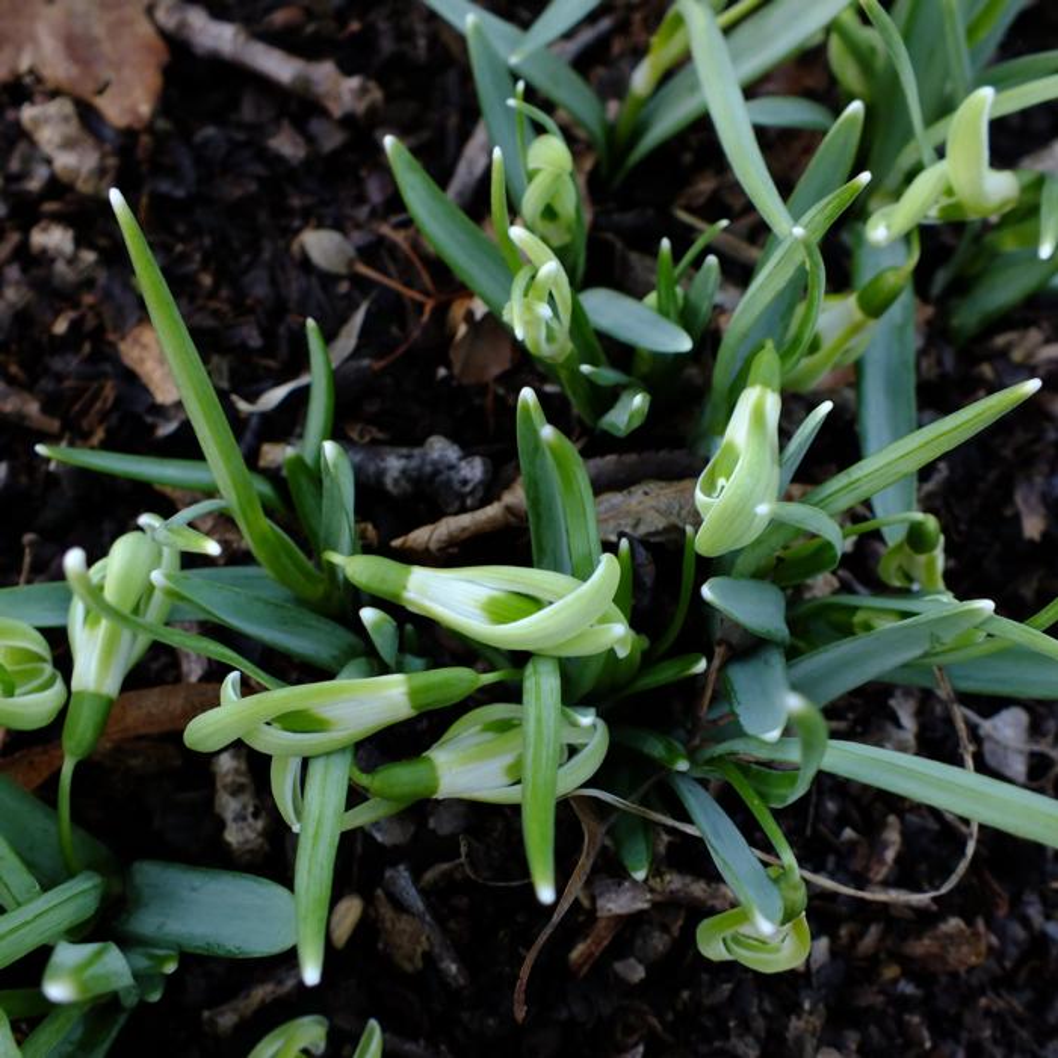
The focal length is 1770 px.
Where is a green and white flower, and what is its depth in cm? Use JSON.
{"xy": [327, 709], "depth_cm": 16.8}
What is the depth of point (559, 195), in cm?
19.9
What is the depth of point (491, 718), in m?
0.181
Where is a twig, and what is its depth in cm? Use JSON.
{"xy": [563, 903], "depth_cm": 18.3}
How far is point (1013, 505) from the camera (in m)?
0.234
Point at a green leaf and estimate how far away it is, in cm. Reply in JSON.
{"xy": [213, 422], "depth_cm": 17.5}
